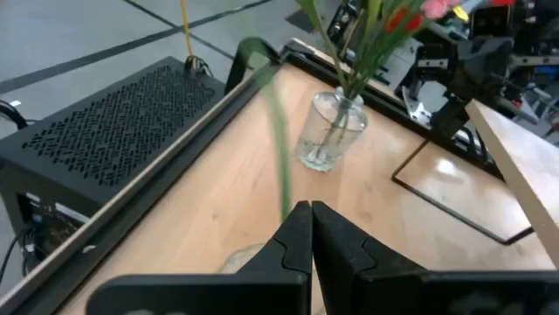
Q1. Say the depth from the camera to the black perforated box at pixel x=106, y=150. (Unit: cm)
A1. 57.4 centimeters

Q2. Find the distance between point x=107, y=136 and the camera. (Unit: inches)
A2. 23.6 inches

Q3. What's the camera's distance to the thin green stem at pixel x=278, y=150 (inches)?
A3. 13.7 inches

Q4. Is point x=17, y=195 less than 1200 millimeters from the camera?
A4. yep

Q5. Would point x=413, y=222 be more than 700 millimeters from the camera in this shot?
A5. nope

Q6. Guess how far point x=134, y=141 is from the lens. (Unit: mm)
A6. 616 millimeters

